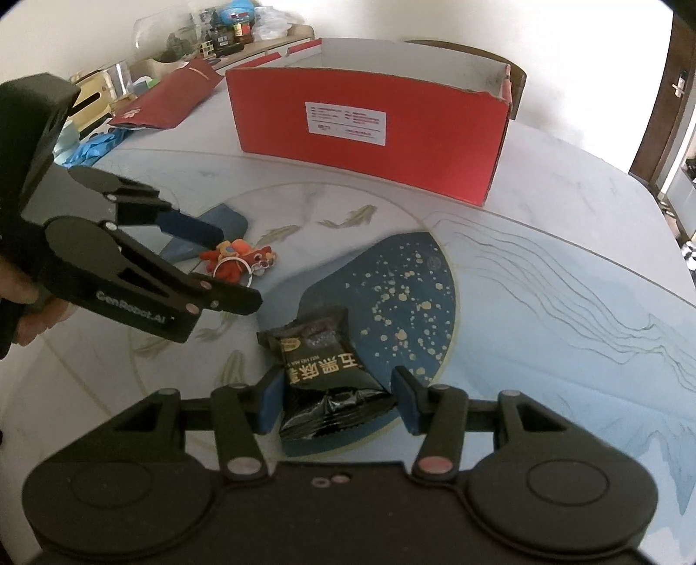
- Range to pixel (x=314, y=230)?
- 0.257 metres.
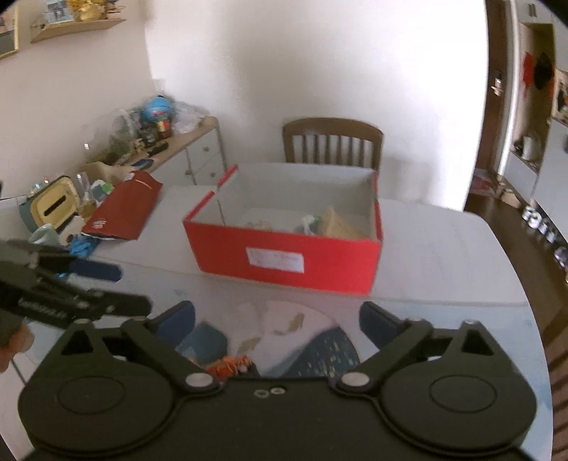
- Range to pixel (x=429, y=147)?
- 1.014 metres.
